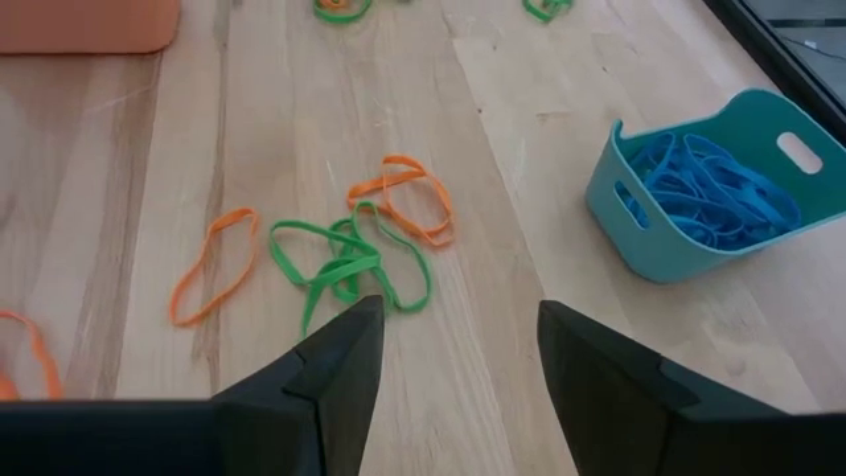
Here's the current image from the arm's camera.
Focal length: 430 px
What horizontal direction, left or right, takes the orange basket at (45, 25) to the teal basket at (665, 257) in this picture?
Right
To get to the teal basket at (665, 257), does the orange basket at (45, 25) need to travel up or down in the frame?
Down
